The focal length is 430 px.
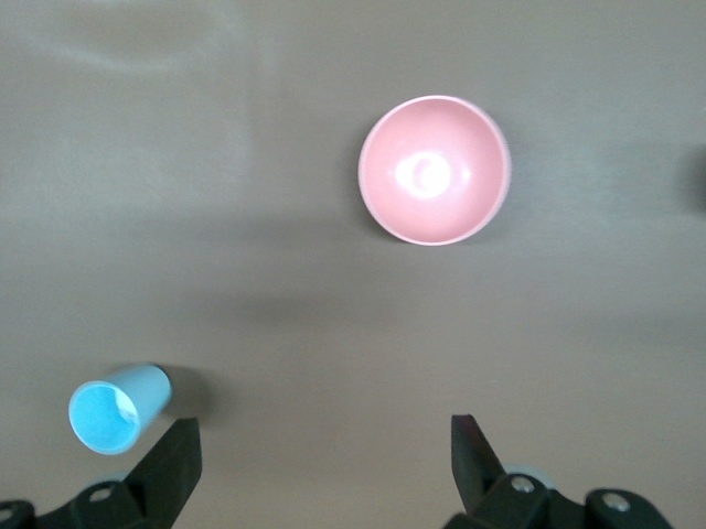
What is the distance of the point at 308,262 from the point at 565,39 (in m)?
0.338

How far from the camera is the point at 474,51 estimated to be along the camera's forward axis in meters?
0.417

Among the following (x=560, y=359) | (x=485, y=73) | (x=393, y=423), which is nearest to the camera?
(x=485, y=73)

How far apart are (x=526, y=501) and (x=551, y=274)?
384 mm

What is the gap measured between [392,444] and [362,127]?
35.4 centimetres

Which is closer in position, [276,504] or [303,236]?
[303,236]

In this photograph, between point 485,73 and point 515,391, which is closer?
point 485,73

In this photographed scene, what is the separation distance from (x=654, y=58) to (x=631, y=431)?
0.378 metres

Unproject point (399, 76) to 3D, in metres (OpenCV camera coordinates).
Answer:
(0.045, -0.191, 0.429)

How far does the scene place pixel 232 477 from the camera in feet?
1.713

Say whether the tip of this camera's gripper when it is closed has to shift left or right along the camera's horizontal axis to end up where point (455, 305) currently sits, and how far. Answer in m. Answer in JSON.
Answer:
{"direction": "right", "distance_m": 0.117}

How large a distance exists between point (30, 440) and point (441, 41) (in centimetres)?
69.0

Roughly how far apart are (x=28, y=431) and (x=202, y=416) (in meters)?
0.243

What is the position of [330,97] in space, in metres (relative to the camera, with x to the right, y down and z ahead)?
(-0.026, -0.174, 0.440)

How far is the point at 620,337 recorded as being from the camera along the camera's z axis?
1.448ft

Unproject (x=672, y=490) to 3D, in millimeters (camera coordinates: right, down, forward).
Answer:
(343, 243, 458)

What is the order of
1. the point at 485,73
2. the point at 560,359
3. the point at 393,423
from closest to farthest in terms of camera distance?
1. the point at 485,73
2. the point at 560,359
3. the point at 393,423

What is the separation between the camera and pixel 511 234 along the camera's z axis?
440mm

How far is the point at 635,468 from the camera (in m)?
0.460

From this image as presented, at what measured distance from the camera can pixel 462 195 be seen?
0.421 metres

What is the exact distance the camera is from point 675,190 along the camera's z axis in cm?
41.5

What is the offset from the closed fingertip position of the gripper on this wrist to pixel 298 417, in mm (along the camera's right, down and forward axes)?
(-56, 117, 335)

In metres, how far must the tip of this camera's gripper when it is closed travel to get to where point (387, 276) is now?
0.305

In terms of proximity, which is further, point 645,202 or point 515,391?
point 515,391

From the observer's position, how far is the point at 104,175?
48.2cm

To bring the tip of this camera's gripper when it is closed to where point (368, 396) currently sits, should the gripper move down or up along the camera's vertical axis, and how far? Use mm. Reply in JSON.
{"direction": "down", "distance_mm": 88}

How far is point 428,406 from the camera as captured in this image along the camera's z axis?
47.7cm
